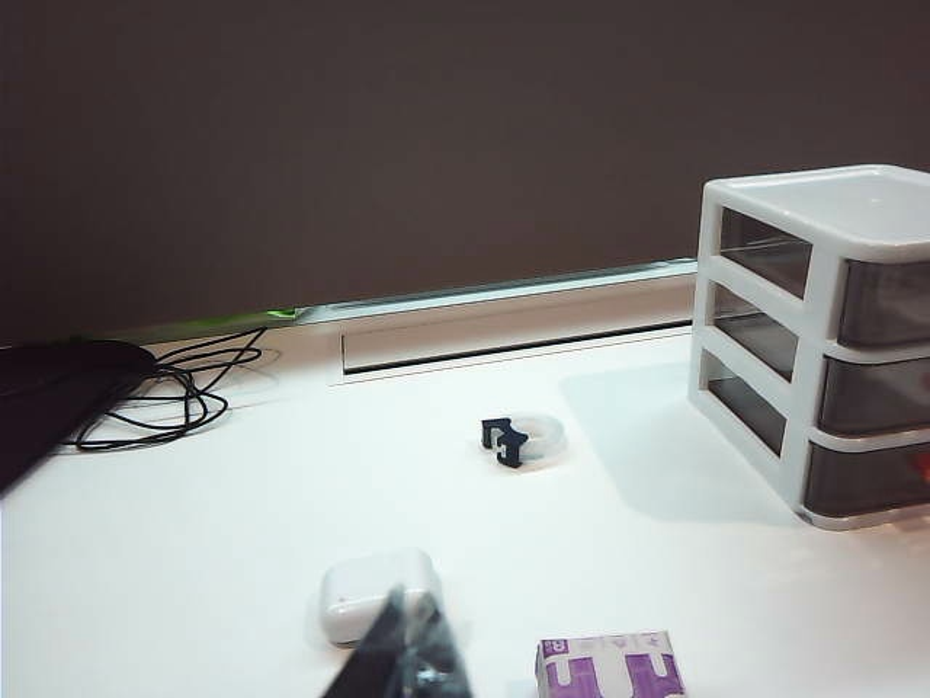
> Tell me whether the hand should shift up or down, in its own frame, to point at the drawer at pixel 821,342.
Down
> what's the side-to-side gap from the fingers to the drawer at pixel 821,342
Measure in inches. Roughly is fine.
Right: 7 inches
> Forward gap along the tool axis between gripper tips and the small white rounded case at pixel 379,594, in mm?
151 millimeters
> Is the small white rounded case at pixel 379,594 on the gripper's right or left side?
Left
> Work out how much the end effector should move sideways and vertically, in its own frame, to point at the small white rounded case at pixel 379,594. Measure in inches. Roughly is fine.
Left: 1 inch; down: 7 inches
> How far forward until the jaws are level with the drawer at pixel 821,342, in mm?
229 millimeters
